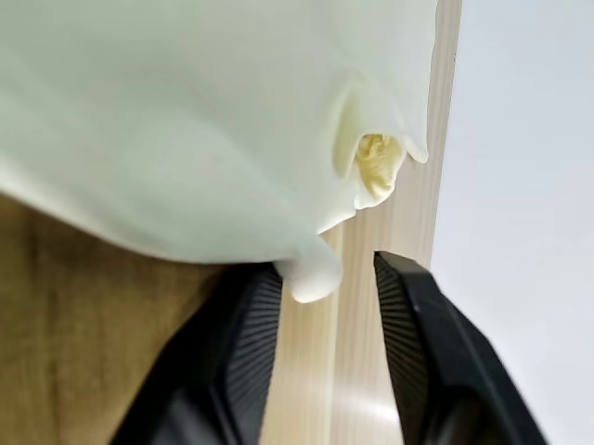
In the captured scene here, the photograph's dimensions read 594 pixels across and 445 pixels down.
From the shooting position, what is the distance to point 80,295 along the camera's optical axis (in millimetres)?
63

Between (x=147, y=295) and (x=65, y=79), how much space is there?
51 millimetres

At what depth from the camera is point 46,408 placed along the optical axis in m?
0.064

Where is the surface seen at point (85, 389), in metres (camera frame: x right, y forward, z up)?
(-0.053, 0.068, -0.037)

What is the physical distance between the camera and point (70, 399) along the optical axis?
6.7 cm

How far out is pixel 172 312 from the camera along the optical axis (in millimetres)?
76

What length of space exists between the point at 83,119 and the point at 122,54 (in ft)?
0.061

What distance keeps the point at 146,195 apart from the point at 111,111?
0.066ft

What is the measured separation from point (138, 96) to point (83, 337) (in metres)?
0.060

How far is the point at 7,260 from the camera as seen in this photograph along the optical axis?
57 millimetres

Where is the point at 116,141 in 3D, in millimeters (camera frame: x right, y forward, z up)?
(-44, 67, 23)

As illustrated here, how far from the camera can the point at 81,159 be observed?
6.1 cm

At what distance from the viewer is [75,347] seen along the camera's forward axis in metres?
0.065

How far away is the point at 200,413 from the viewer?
5.5cm

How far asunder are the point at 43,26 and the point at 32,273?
0.051m

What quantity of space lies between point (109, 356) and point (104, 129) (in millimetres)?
54

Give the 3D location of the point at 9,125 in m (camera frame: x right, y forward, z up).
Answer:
(-0.055, 0.052, 0.021)

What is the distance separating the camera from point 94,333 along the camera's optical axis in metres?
0.066
